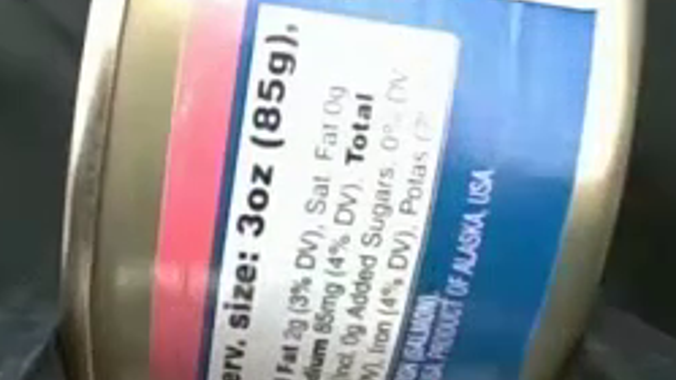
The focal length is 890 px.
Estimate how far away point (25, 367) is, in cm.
7.2
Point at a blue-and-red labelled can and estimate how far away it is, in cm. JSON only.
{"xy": [357, 104], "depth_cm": 7.2}
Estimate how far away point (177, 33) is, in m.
0.07
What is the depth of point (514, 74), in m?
0.07
